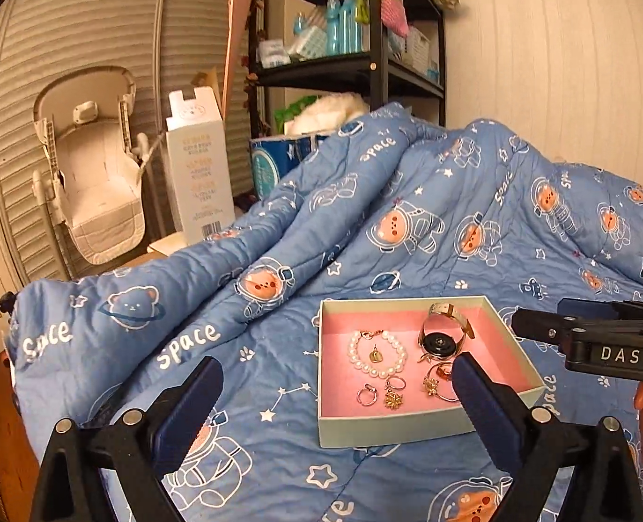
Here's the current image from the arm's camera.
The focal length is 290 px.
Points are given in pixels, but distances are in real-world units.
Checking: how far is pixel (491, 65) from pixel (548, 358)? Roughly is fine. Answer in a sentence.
The segment joining pixel (491, 65) and pixel (548, 358) has a length of 138 centimeters.

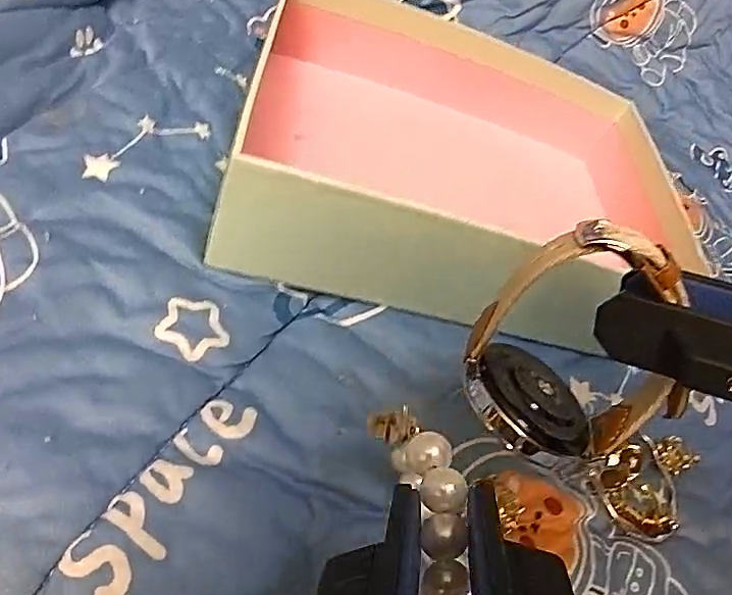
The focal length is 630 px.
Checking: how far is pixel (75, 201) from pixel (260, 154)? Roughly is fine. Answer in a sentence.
The segment joining pixel (75, 201) and pixel (260, 154) has a length of 8 centimeters.

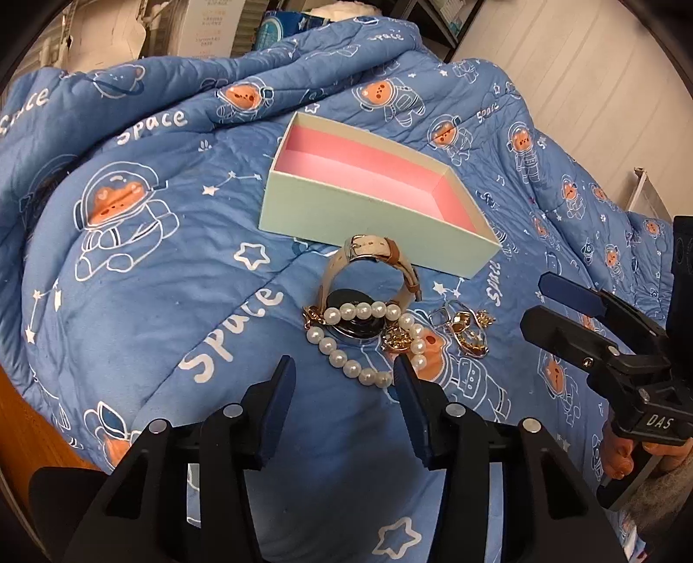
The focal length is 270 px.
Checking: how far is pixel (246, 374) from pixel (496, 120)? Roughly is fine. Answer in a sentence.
The segment joining pixel (246, 374) and pixel (496, 120) has a length of 57 centimeters.

